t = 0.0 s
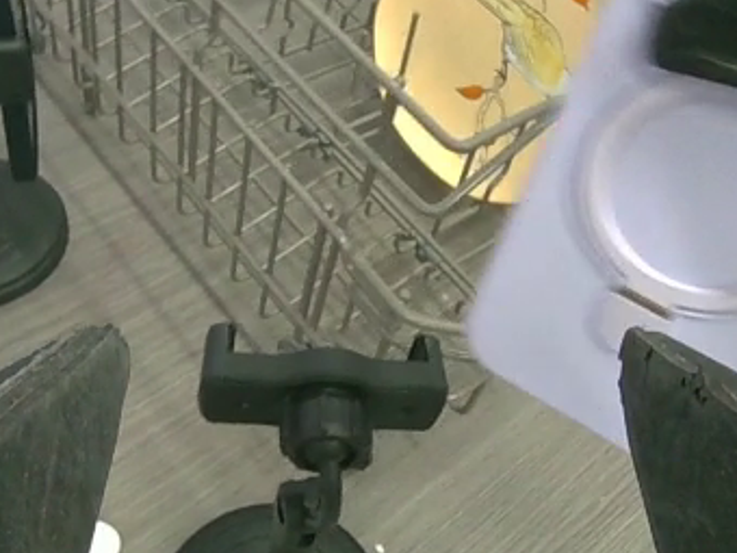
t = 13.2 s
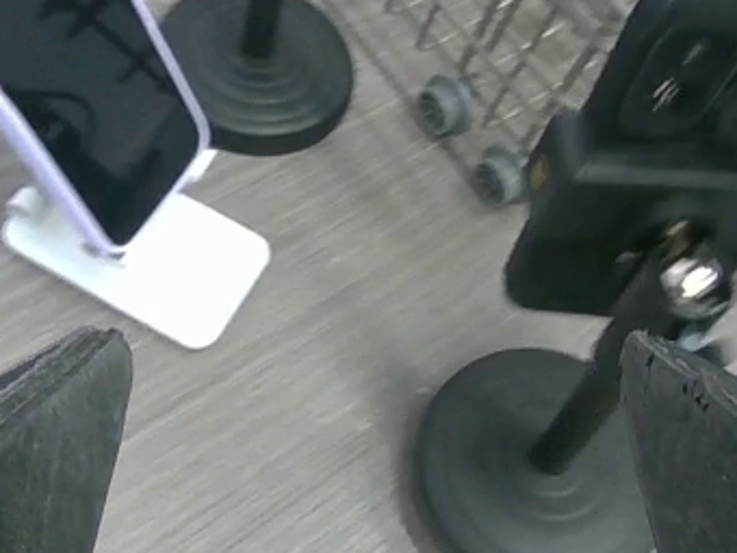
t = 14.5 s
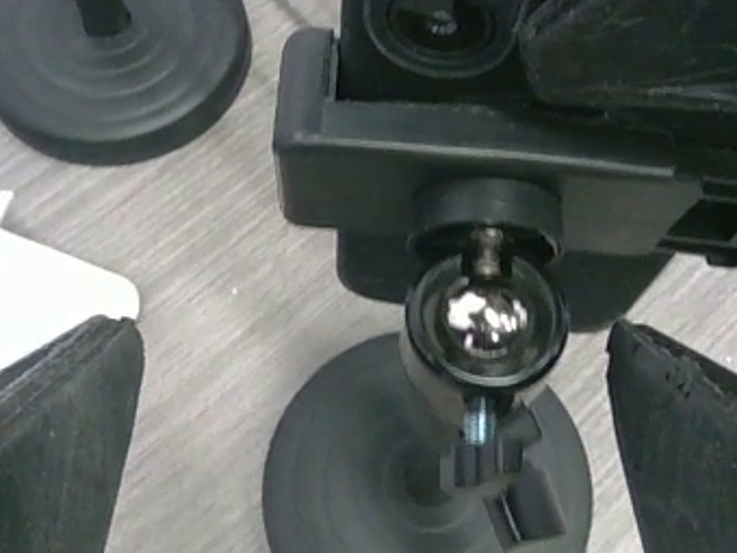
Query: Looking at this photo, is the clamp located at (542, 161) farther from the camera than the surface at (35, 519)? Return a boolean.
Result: True
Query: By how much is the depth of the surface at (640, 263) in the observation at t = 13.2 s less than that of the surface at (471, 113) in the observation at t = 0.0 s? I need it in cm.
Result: 32.0
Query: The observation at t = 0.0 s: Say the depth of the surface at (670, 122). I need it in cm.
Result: 17.6
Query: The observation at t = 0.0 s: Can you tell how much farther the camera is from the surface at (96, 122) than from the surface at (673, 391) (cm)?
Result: 47.2
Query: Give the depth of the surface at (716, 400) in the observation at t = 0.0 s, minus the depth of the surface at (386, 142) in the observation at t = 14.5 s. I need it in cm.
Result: -2.6
